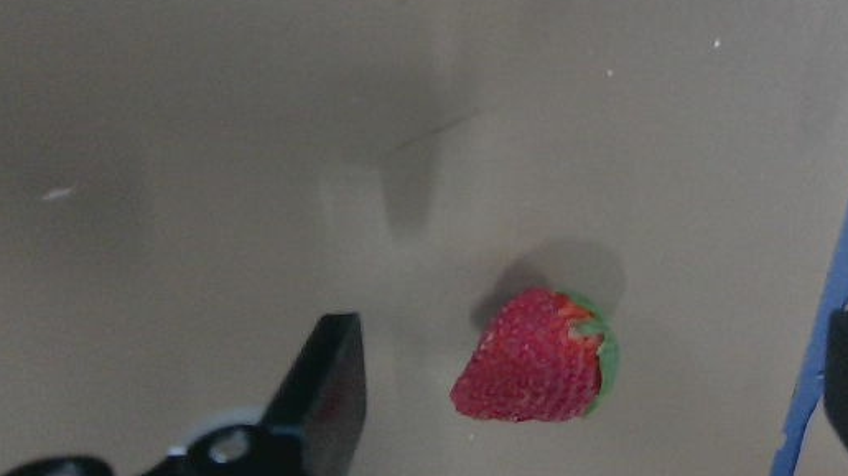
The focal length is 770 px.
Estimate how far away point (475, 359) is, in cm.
17.5
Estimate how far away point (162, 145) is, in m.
0.153
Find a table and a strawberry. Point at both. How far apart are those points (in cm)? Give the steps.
Table: at (246, 81), depth ≈ 15.1 cm
Strawberry: at (539, 356), depth ≈ 16.9 cm
Offset in the image plane ≈ 8.2 cm
Depth offset = 16.9 - 15.1 = 1.8 cm
Straight-line distance = √(offset in the image plane² + depth offset²) = √(8.2² + 1.8²) = 8.4 cm
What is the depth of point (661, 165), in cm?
18.1
